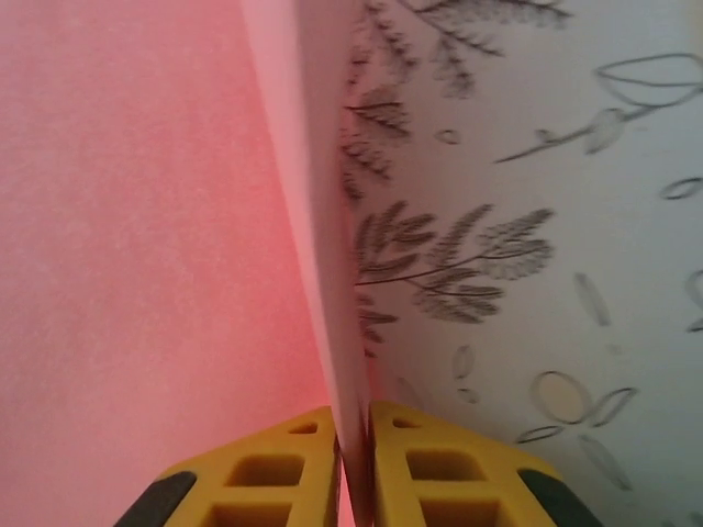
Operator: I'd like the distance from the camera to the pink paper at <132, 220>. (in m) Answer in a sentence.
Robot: In this image, the depth of the pink paper at <132, 220> is roughly 0.12 m.
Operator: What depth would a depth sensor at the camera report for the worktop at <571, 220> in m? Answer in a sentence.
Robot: The distance from the camera to the worktop at <571, 220> is 0.07 m.
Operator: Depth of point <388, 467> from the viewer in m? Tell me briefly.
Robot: Along the camera's viewing axis, point <388, 467> is 0.07 m out.
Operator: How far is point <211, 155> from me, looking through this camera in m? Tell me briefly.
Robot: In camera coordinates, point <211, 155> has a depth of 0.11 m.
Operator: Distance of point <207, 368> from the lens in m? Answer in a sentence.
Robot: From where the picture was taken, point <207, 368> is about 0.12 m away.
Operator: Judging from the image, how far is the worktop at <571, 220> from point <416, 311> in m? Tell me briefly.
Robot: Straight-line distance, the worktop at <571, 220> to point <416, 311>: 0.04 m.
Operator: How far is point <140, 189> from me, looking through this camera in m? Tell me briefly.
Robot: By my estimate, point <140, 189> is 0.11 m from the camera.
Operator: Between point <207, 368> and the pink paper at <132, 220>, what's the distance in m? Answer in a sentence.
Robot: The distance from point <207, 368> to the pink paper at <132, 220> is 0.05 m.
